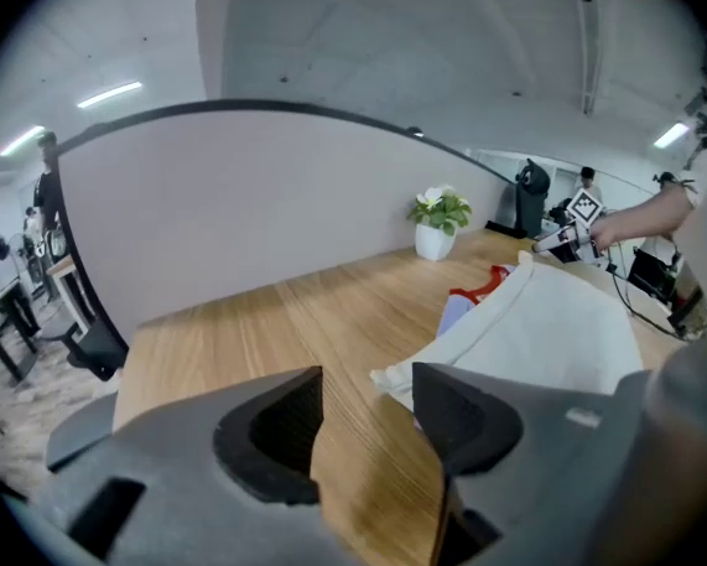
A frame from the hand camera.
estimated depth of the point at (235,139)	0.149 m
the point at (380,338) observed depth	0.193 m
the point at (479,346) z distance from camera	0.168 m
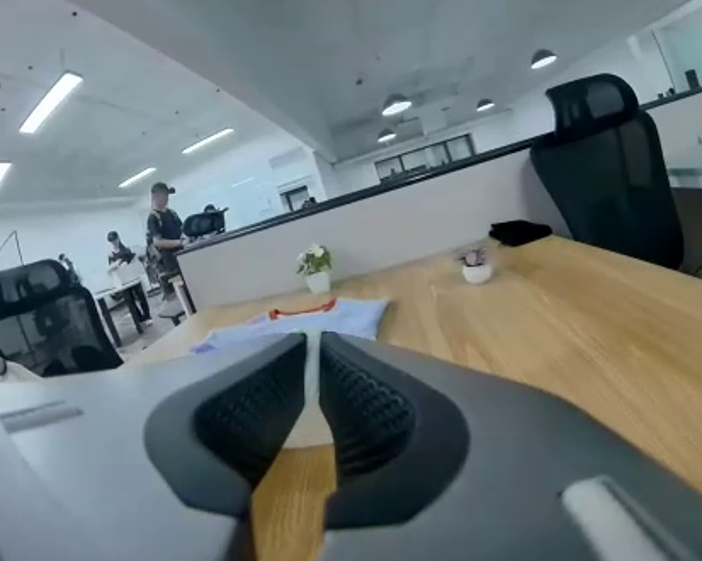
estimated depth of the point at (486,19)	2.948 m
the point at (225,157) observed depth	4.953 m
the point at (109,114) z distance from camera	2.563 m
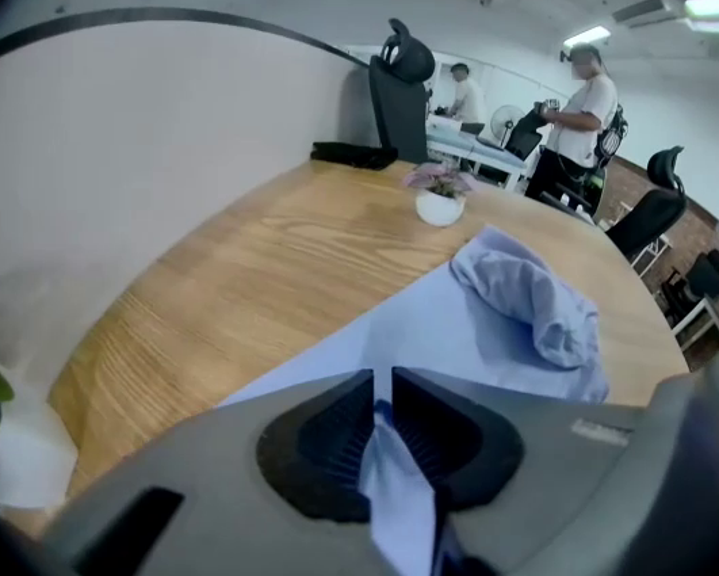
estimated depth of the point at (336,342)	0.134 m
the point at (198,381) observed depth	0.111 m
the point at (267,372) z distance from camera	0.120 m
